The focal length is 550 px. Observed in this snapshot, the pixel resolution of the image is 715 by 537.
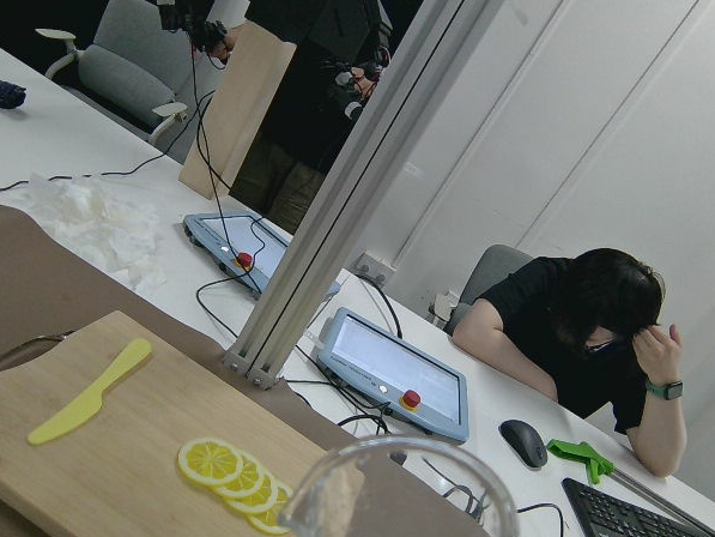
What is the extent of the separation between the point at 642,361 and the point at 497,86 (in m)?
1.456

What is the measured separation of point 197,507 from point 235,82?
3.169 feet

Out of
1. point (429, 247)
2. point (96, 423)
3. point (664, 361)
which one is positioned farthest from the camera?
point (429, 247)

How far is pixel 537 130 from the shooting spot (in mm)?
2319

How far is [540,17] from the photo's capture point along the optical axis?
218.5 centimetres

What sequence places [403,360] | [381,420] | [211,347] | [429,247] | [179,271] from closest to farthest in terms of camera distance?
[211,347] < [381,420] < [179,271] < [403,360] < [429,247]

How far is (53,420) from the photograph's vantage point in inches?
18.25

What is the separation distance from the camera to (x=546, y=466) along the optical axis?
1.066 meters

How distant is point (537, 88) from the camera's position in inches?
89.40

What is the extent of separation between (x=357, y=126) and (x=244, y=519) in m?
0.378

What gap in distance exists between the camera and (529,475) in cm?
101.2

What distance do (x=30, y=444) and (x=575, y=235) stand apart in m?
2.340

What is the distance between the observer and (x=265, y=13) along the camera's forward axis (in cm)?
115.4

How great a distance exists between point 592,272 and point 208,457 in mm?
952

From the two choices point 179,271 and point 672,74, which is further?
point 672,74

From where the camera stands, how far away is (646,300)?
114.8 centimetres

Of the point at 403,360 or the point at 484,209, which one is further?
the point at 484,209

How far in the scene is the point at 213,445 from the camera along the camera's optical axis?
0.525 m

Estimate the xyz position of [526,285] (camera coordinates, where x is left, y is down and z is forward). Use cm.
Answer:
(-40.9, 4.2, 134.9)

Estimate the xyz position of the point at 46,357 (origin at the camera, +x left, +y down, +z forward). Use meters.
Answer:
(0.293, 0.084, 0.515)

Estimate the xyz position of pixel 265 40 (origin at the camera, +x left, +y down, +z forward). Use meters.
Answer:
(0.194, -0.479, 1.165)

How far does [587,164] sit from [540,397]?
1.336 meters

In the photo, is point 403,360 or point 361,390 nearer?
point 361,390
